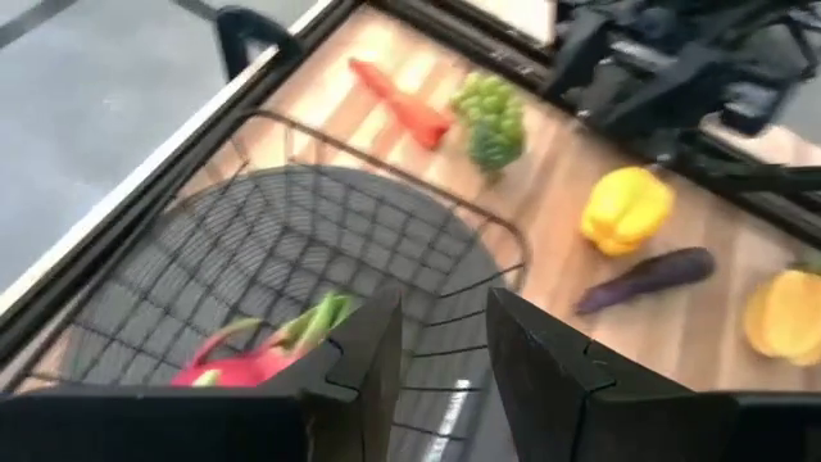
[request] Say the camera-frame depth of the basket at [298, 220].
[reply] 38.6 centimeters
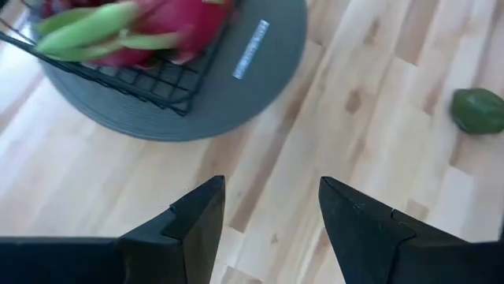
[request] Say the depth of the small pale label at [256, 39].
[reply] 35.4 centimeters
